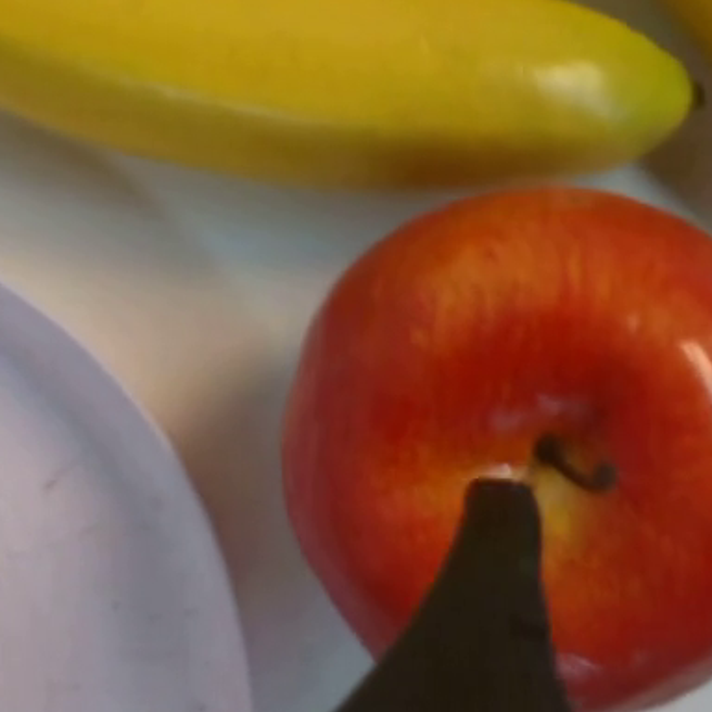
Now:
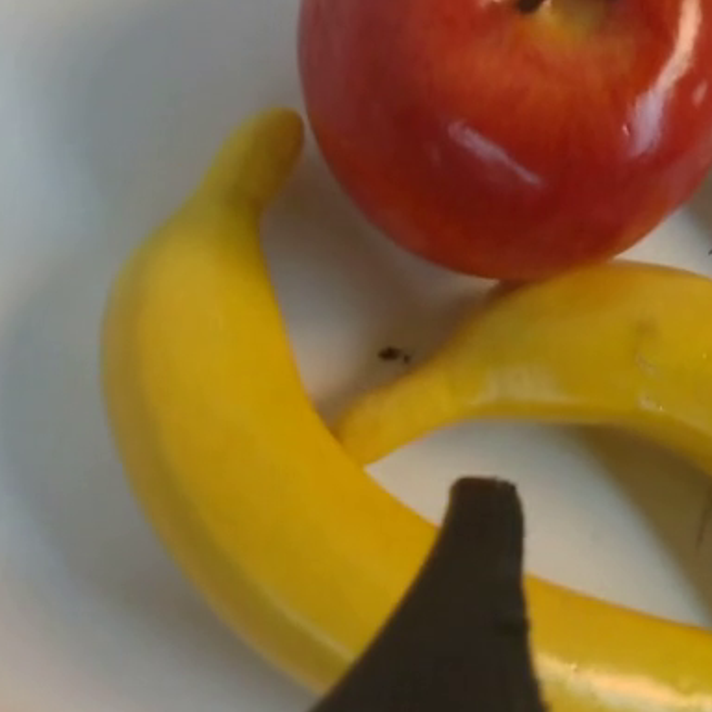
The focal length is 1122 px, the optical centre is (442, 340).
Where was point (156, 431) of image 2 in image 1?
out of view
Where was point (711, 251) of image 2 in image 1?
out of view
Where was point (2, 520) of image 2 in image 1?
out of view
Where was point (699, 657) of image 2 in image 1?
out of view
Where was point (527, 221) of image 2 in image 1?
out of view
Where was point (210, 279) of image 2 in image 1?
out of view
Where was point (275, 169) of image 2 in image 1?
out of view
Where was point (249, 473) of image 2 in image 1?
out of view
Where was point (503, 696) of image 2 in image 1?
on the gripper
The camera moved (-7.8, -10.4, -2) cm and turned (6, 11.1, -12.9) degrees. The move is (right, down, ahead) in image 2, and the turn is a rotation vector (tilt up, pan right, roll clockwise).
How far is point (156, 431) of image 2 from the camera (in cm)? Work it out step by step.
Match in image 1: out of view, so can't triangulate
Estimated depth ≈ 19.4 cm
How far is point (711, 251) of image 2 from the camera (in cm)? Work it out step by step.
Match in image 1: out of view, so can't triangulate
Estimated depth ≈ 26.7 cm
